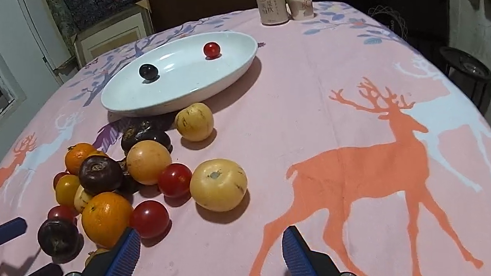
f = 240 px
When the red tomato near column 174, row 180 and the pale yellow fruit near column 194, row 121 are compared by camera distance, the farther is the pale yellow fruit.
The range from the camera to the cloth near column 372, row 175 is 17 cm.
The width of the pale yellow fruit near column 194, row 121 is 4 cm.
